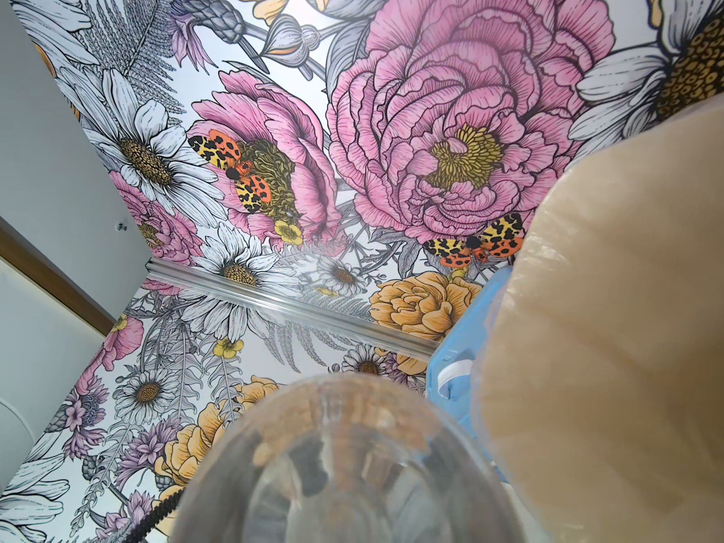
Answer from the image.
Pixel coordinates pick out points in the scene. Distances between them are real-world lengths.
Euclidean the spot at pixel [510, 430]–the spot at pixel [543, 126] - 31.6 centimeters
distance camera to the spot at pixel [564, 69] - 33.1 centimeters
the spot at pixel [180, 159] distance from viewpoint - 51.8 centimeters
true distance the spot at pixel [180, 159] to the spot at pixel [641, 165] - 59.6 centimeters
the spot at pixel [543, 126] depth value - 37.3 centimeters
camera-to-spot at pixel [520, 336] distance - 27.3 centimeters
